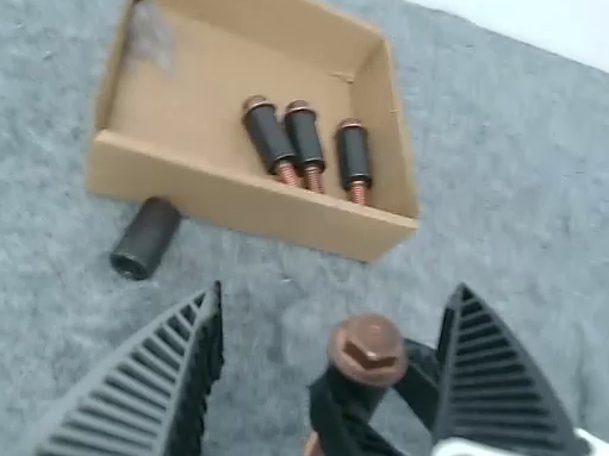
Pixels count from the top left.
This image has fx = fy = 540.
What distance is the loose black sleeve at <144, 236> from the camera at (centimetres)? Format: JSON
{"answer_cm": 22.8}
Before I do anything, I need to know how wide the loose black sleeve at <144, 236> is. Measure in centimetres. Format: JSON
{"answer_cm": 1.9}
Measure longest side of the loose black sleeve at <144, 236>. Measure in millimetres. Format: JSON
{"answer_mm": 39}
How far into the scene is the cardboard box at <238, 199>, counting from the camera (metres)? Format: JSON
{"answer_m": 0.245}
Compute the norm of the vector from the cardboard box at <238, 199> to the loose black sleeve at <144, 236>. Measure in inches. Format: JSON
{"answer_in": 1.8}
